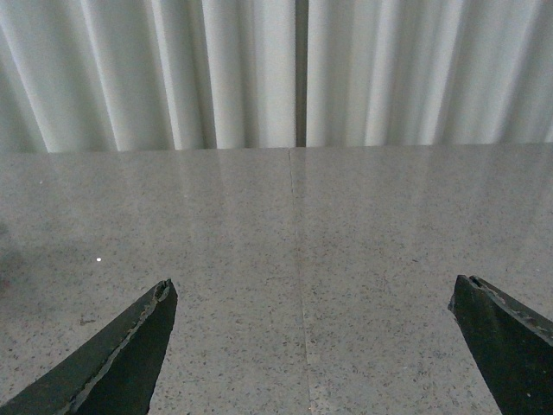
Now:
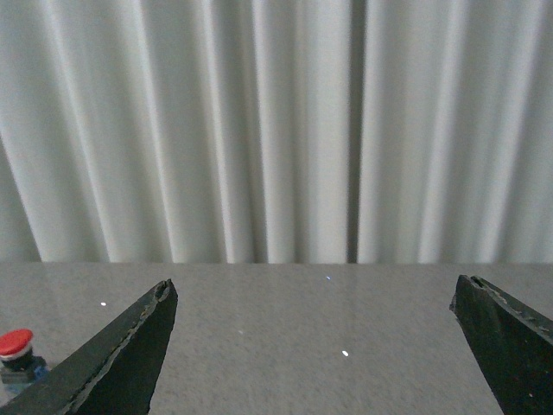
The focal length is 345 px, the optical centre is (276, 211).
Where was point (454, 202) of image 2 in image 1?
[401, 83]
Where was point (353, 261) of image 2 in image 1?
[302, 144]
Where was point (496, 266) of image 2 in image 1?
[438, 148]
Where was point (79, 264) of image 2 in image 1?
[13, 153]
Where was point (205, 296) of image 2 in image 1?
[150, 173]
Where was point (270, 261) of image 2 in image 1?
[220, 148]
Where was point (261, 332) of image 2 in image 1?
[207, 196]
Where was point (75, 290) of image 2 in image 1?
[9, 173]
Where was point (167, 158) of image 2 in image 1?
[100, 29]
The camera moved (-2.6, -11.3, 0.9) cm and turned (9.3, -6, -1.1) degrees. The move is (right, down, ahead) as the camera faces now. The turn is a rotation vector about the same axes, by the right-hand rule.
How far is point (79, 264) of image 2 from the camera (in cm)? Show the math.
Same point in image 1: (13, 153)
Lens distortion: small
Without the rotation = (13, 153) rotated by (-9.3, 6, 1.1) degrees = (70, 207)
Shift in y = 207 - 264 = -57 px
Pixels from centre = 207 - 211 = -4 px
Depth = (focal length * move down - pixels from centre * move ahead) / shift = (345 * (-11.3) - (-4) * 0.9) / (-57) = (-3898.5 - (-3.6)) / (-57) = -3894.9 / (-57) = 68.3 cm
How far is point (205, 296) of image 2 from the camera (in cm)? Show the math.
Same point in image 1: (150, 173)
Lens distortion: small
Without the rotation = (150, 173) rotated by (-9.3, 6, 1.1) degrees = (190, 228)
Shift in y = 228 - 296 = -68 px
Pixels from centre = 228 - 211 = 17 px
Depth = (focal length * move down - pixels from centre * move ahead) / shift = (345 * (-11.3) - 17 * 0.9) / (-68) = (-3898.5 - 15.3) / (-68) = -3913.8 / (-68) = 57.6 cm
